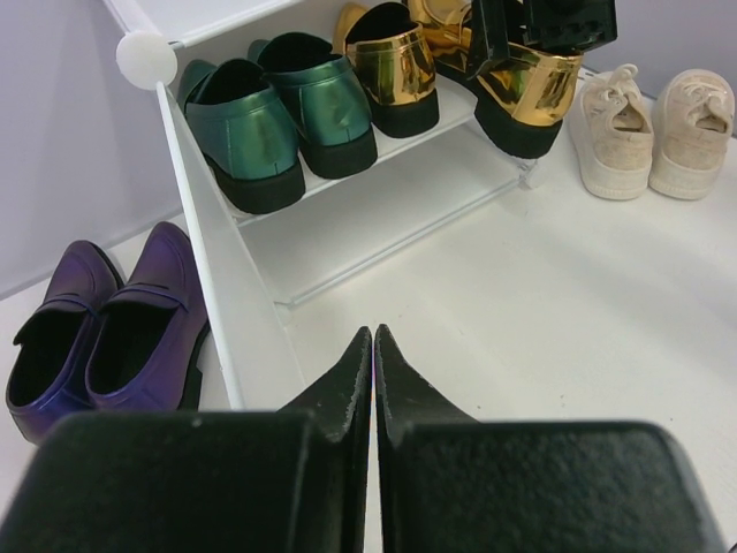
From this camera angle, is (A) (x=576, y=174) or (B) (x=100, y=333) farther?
(A) (x=576, y=174)

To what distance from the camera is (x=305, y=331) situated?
0.537 meters

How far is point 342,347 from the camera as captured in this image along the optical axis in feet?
1.702

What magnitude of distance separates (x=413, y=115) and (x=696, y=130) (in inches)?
14.55

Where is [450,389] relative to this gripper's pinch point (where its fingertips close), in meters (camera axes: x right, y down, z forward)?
(0.081, 0.098, 0.324)

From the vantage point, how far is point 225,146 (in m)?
0.412

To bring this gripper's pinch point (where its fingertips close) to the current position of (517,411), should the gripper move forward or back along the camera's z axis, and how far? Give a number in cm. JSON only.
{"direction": "forward", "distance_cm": 30.4}

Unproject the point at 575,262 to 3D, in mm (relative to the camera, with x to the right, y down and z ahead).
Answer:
(247, -20, 557)

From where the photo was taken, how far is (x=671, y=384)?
0.451 metres

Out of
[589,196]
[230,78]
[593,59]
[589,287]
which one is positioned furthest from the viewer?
[593,59]

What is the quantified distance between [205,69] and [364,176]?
299 mm

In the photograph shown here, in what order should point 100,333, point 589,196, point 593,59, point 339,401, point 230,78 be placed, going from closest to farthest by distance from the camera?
point 339,401
point 230,78
point 100,333
point 589,196
point 593,59

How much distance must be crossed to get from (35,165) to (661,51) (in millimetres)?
966

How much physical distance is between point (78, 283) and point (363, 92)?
1.293 ft

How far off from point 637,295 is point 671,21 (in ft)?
1.676

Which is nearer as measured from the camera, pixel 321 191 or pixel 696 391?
pixel 696 391

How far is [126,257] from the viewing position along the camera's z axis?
2.121ft

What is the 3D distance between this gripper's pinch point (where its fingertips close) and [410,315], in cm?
39.0

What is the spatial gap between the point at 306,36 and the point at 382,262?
273 millimetres

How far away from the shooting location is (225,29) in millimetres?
338

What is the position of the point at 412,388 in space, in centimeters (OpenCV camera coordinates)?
(0.8, 2.3, 9.3)

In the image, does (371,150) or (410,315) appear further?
(410,315)

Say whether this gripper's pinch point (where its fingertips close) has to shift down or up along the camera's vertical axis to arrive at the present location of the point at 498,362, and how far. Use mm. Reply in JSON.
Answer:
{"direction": "down", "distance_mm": 72}

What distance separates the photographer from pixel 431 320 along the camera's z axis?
527mm

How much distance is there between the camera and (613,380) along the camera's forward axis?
0.461 m

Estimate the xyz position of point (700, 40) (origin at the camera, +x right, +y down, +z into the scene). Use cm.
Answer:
(51.1, -37.2, 70.2)

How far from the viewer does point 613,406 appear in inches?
17.52
